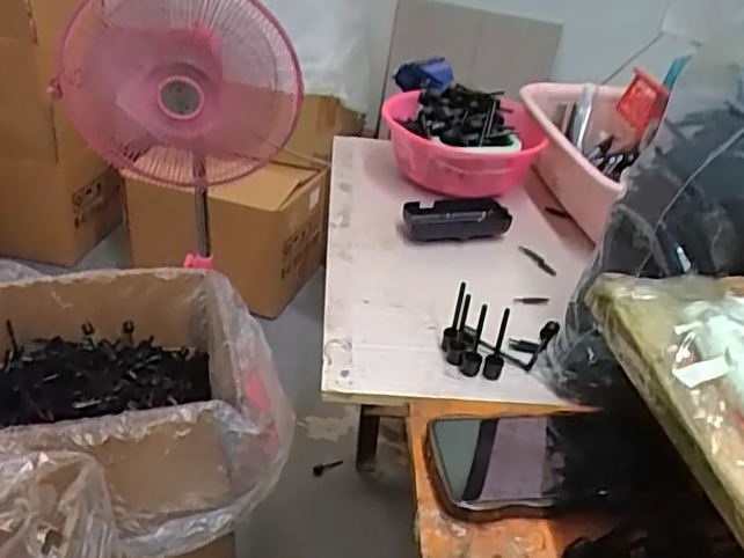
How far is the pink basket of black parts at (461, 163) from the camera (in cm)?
81.0
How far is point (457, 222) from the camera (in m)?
0.729
